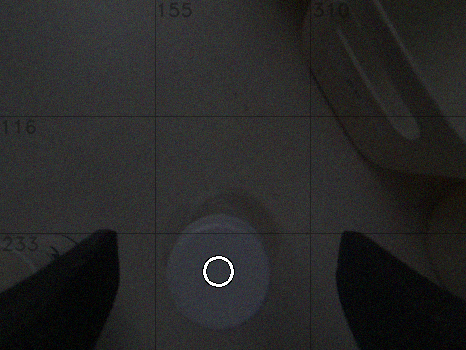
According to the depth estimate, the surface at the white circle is 12.9 cm from the camera.
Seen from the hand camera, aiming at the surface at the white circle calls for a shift down.
